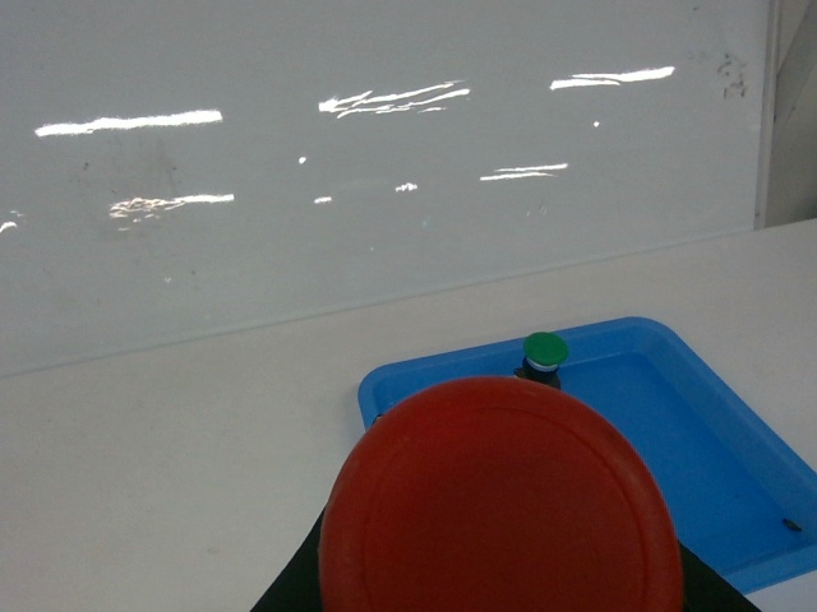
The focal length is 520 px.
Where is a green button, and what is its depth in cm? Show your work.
Location: (545, 349)
Endpoints: (524, 349), (567, 349)
Span in the image = 567 - 524 = 43 px
Real span ≈ 3.7 cm
Distance from the camera = focal length · real span / span in the image = 520 · 3.7 / 43 = 44.7 cm
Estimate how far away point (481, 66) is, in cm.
57.5
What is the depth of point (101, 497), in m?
0.416
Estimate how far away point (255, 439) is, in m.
0.455
